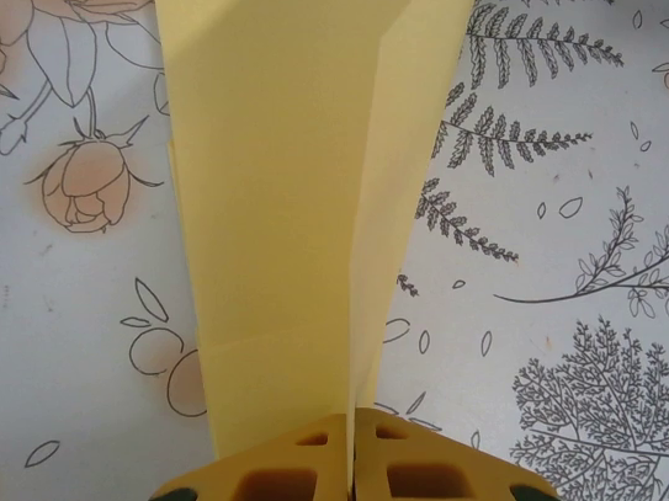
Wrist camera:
Q1. Pick the nearer of pixel (539, 182) and pixel (266, 415).
A1. pixel (266, 415)

Q2. Along the viewing direction, how far away is pixel (271, 491)?
A2. ~72 mm

Q3. For this photo, is pixel (621, 352) or pixel (240, 121) closer to the camera?
A3. pixel (240, 121)

Q4. camera to pixel (175, 138) distance pls
A4. ~101 mm

Q5. Is pixel (606, 411) out past 80 mm from the camera? Reply YES or NO.
A5. YES

Q6. How far does pixel (266, 415) sit from pixel (539, 182)?
A6. ~87 mm

Q7. how far pixel (621, 352) from pixel (175, 138)
A7. ~117 mm

